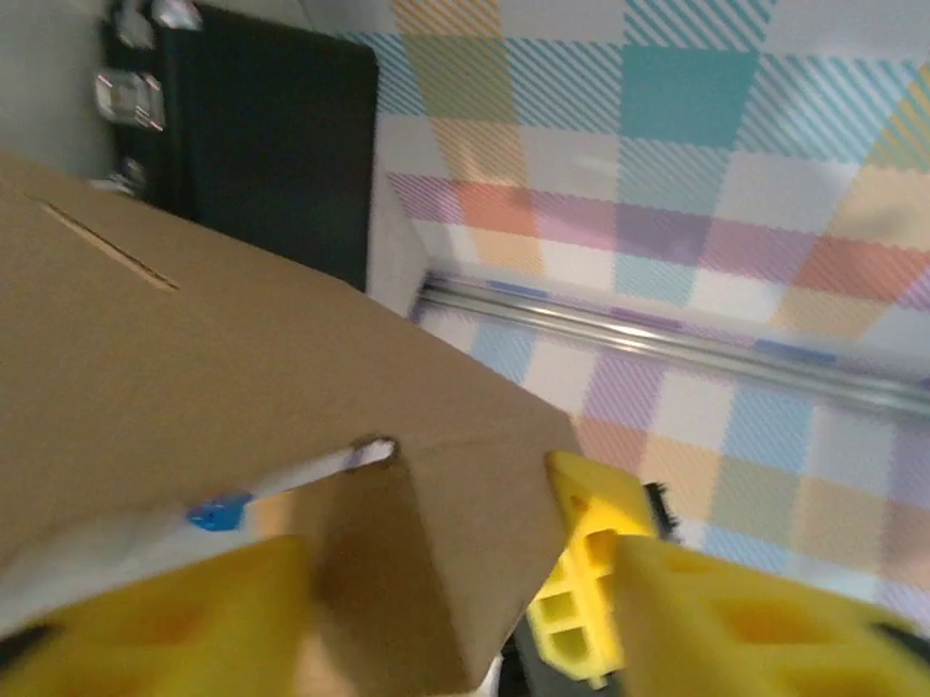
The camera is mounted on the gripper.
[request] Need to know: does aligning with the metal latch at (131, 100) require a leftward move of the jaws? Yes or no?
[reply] Yes.
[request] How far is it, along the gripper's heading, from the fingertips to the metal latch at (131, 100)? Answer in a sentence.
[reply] In the gripper's forward direction, the gap from the tips to the metal latch at (131, 100) measures 264 mm.
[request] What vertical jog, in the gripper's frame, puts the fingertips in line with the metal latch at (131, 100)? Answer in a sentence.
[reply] The gripper's vertical error to the metal latch at (131, 100), expressed in its own frame, is 60 mm up.
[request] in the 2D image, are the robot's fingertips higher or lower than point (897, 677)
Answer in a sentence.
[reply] The robot's fingertips are higher in the 2D image.
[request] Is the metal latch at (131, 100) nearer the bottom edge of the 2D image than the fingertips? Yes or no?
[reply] No.
